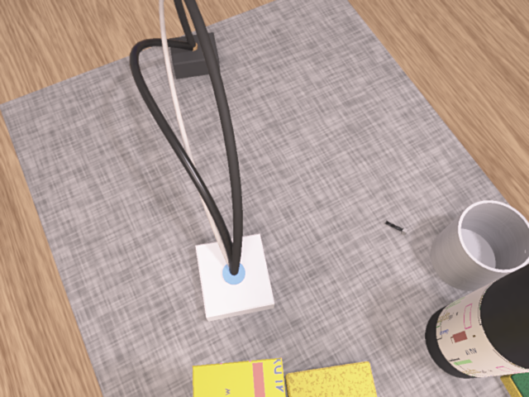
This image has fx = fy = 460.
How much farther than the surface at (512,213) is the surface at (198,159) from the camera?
My estimate is 12.0 cm.
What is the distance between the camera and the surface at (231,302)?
That's 56.2 cm.
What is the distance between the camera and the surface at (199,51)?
70.9 cm or so.
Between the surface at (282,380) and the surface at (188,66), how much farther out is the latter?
Approximately 43.3 cm.
